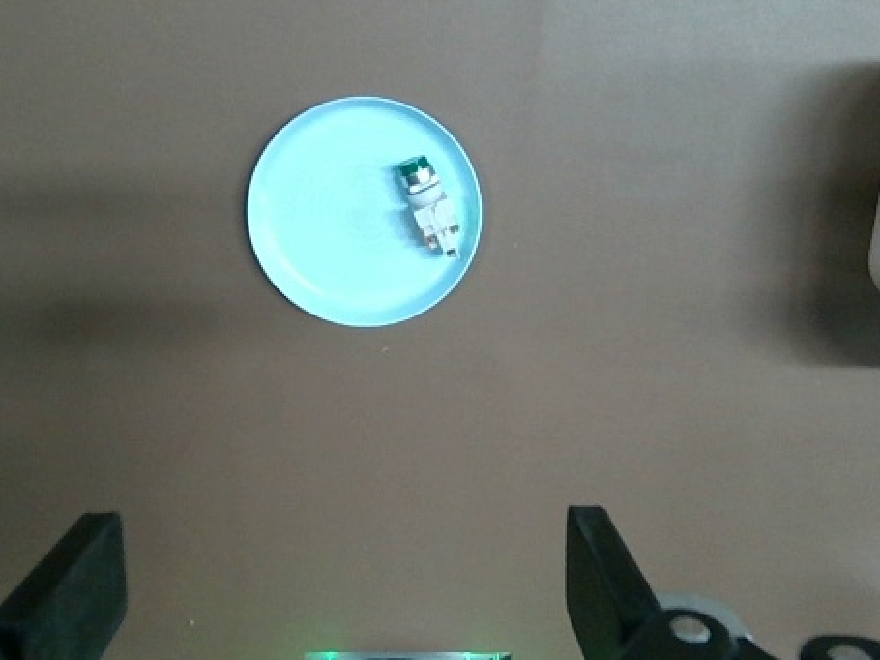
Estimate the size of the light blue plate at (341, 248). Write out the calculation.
True size: about 18.4 cm
Edge pixels: (248, 211), (480, 211)
Size in pixels = 480 - 248 = 232 px
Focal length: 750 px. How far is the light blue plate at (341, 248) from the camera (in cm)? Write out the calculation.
Distance = focal length * true size / size in pixels = 750 * 18.4 / 232 = 59.5 cm
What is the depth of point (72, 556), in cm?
12.9
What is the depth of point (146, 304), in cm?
62.3
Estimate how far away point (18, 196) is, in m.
0.600
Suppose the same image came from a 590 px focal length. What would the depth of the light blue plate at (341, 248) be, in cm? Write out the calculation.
Distance = focal length * true size / size in pixels = 590 * 18.4 / 232 = 46.8 cm
